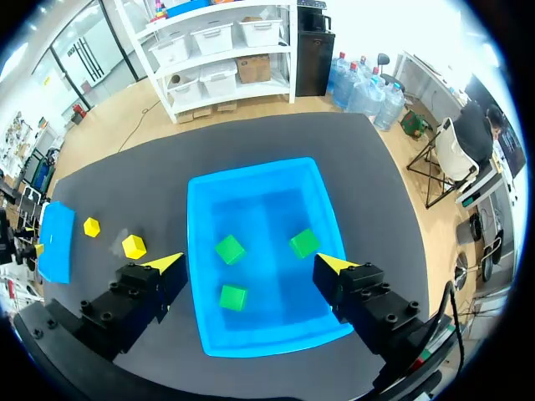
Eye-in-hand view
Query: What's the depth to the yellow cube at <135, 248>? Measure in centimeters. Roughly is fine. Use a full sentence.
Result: Looking through the camera, the yellow cube at <135, 248> is about 23 cm away.
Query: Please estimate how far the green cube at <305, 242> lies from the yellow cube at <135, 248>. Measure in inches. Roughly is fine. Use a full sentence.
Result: The segment joining the green cube at <305, 242> and the yellow cube at <135, 248> has a length of 10 in.
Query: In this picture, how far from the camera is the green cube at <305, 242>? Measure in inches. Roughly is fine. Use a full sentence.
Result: The depth of the green cube at <305, 242> is 8 in.
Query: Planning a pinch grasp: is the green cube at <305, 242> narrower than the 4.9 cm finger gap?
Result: Yes
